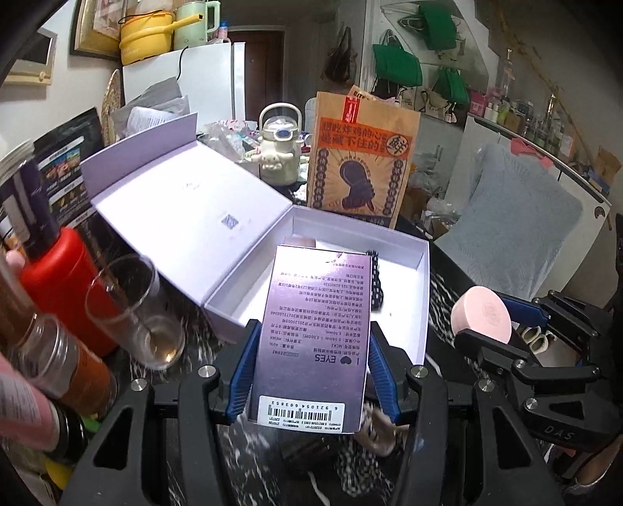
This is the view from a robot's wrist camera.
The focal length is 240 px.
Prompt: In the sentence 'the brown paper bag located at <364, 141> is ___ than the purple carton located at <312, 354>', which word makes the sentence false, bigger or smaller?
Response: smaller

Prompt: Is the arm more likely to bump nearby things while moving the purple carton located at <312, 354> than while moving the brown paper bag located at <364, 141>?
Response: no

